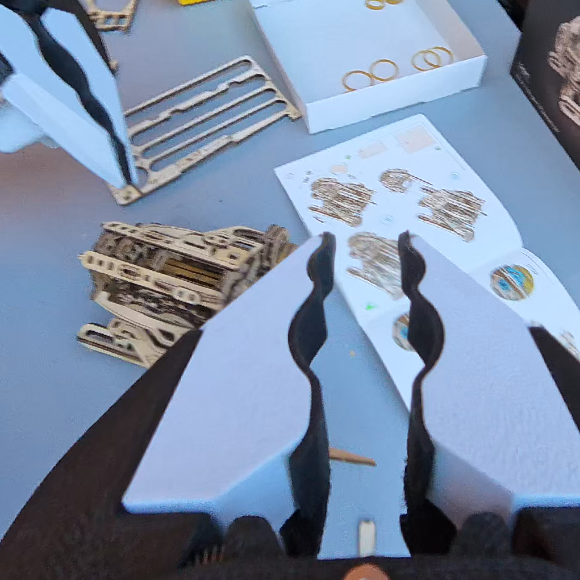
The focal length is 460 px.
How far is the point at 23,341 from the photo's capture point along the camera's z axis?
0.348 metres

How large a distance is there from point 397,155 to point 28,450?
326 millimetres

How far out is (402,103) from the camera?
393mm

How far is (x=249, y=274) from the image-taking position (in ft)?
0.926

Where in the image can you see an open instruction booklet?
[422, 228]

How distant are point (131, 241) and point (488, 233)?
0.241 meters

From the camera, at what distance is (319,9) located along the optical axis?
465 mm

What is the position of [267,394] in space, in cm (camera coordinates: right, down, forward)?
(-0.3, 1.8, 8.2)

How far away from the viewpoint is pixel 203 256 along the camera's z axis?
26.4cm

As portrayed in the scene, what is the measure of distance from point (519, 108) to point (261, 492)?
0.428 metres

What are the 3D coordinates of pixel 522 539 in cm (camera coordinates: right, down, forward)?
(3.2, 3.4, 5.9)

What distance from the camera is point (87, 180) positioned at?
401 millimetres

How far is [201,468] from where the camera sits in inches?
2.84

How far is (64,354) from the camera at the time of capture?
339mm

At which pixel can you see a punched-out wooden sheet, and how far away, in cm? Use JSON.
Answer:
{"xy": [207, 114], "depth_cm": 41.4}
